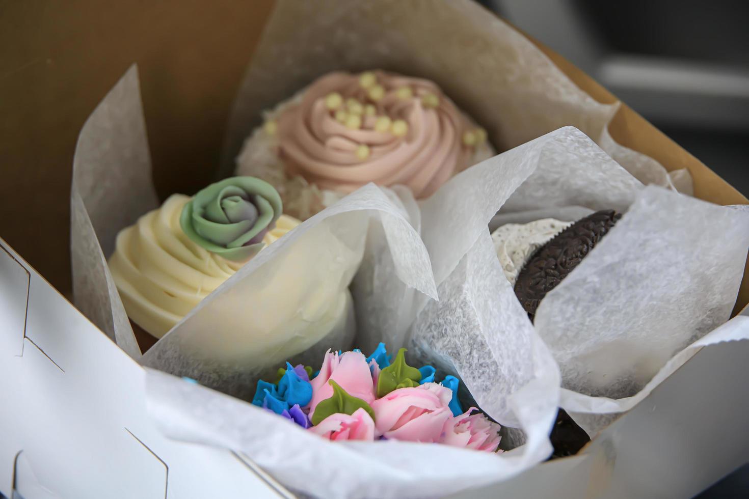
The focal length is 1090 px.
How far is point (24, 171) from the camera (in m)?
0.34
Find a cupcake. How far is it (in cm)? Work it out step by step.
Location: (360, 140)
Opposite edges: (239, 156), (481, 129)
Apparent size = √((481 - 239)² + (156 - 129)²) = 244 px
Real size ≈ 8.6 cm
Depth = focal length × real size / apparent size = 1090 × 8.6 / 244 = 38.4 cm
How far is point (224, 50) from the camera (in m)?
0.39
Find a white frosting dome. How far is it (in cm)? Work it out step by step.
Location: (170, 266)
Opposite edges: (119, 292), (290, 217)
Apparent size = √((290 - 119)² + (292 - 217)²) = 187 px
Real size ≈ 5.5 cm
Depth = focal length × real size / apparent size = 1090 × 5.5 / 187 = 32.1 cm
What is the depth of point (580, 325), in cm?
27.3
